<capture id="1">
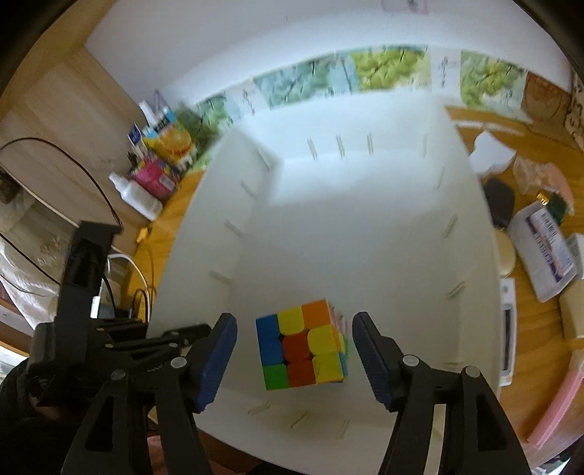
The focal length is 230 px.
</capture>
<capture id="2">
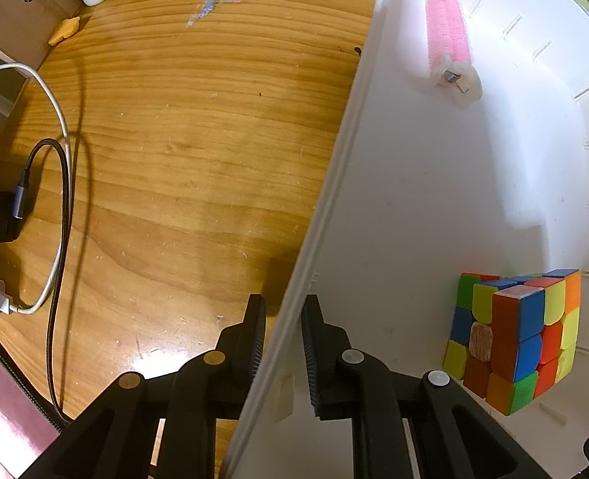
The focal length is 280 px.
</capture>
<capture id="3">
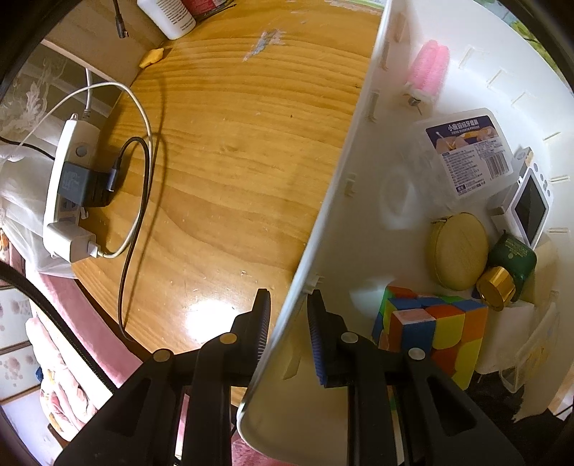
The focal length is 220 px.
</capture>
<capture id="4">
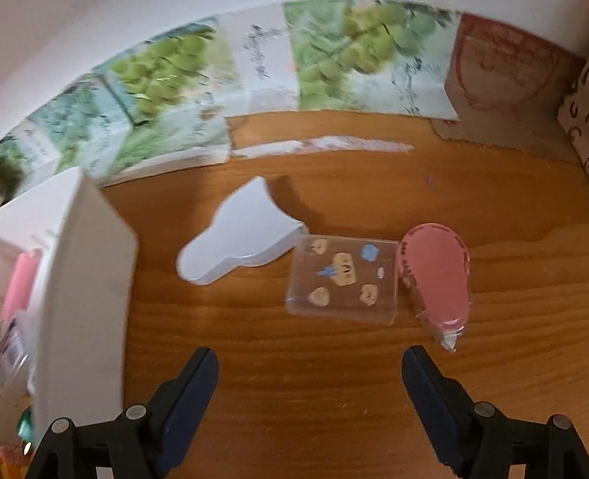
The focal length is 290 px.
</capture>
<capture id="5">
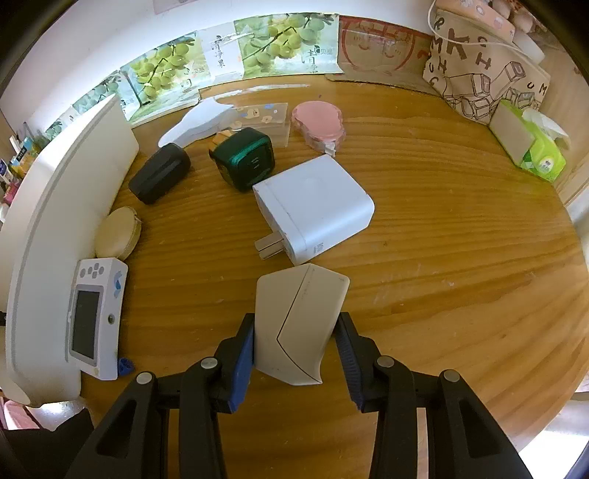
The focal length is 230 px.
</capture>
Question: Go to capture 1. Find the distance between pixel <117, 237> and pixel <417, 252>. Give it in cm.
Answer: ~46.7cm.

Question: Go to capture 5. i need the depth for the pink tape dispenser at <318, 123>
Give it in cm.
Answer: ~17.5cm.

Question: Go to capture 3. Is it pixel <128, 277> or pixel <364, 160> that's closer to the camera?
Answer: Pixel <364, 160>.

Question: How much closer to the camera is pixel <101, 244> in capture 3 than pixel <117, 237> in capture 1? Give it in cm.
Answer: 8.4cm.

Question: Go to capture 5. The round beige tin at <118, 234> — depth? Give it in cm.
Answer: ~14.0cm.

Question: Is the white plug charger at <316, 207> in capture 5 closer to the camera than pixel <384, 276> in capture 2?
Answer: Yes.

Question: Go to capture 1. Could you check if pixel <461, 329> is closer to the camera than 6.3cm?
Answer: No.

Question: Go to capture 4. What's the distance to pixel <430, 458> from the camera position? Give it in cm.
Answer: ~12.4cm.

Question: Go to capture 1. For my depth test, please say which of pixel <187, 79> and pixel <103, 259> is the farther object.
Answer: Pixel <187, 79>.

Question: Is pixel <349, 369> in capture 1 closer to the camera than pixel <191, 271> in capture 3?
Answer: Yes.

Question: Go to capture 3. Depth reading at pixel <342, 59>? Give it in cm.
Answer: ~18.3cm.

